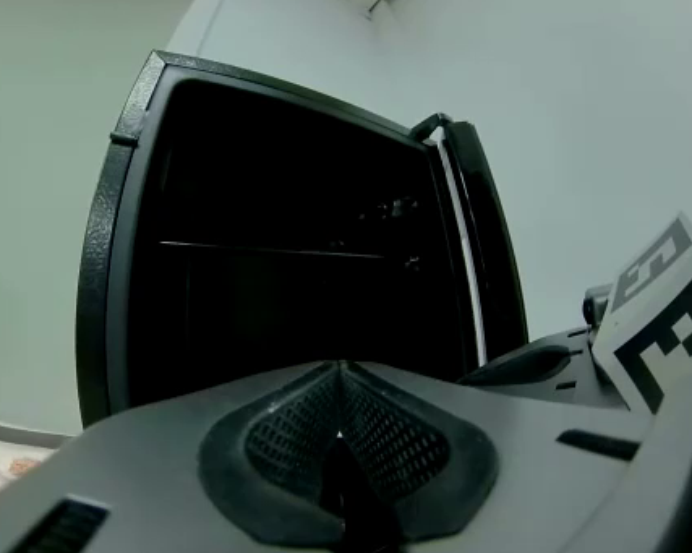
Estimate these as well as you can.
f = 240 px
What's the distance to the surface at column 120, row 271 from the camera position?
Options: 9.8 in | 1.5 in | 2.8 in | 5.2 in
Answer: 5.2 in
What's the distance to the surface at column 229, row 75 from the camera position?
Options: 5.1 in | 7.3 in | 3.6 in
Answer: 7.3 in
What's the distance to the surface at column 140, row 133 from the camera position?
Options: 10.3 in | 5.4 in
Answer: 5.4 in
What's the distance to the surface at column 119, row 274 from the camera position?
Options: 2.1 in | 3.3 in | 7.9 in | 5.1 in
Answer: 5.1 in
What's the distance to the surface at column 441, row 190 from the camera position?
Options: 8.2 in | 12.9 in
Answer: 12.9 in
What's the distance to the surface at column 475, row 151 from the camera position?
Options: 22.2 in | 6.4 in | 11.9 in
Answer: 11.9 in
